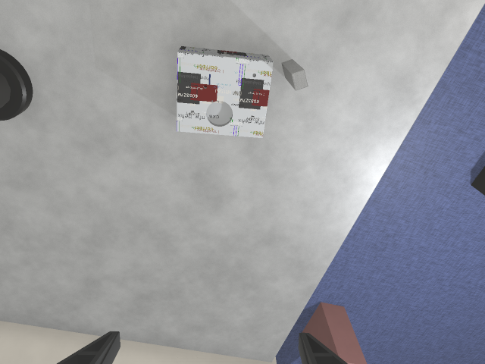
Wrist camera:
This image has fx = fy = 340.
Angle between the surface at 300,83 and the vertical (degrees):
90°
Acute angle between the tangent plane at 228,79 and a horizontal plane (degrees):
0°
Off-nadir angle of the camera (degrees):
29°
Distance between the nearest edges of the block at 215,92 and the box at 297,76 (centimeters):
1.8 cm
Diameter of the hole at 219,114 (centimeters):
3.3 cm
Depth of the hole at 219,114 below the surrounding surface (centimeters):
0.7 cm
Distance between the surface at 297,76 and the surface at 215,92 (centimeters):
9.9 cm
